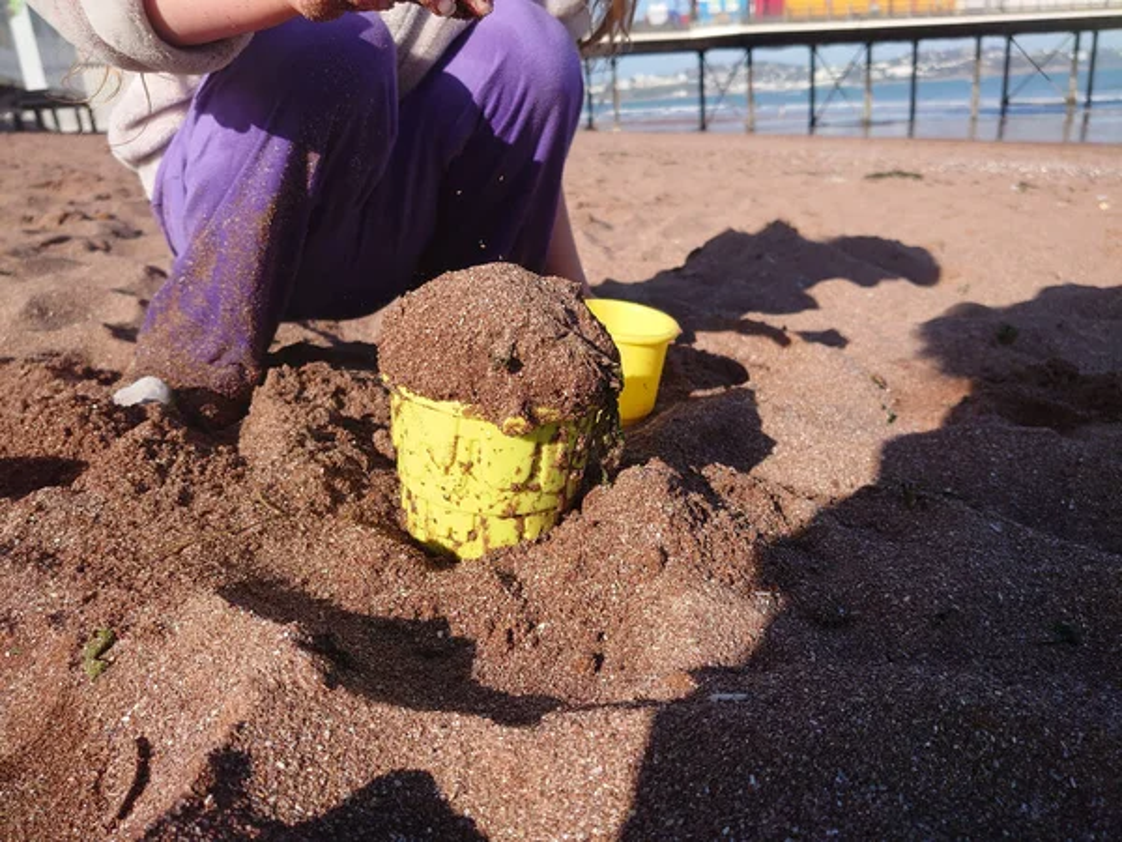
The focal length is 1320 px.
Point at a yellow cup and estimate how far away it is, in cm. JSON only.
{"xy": [483, 474], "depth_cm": 99.3}
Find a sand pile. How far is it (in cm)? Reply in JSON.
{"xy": [502, 345], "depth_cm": 98.0}
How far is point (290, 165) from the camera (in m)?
1.17
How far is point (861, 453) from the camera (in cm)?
128.8
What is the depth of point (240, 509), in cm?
105.7
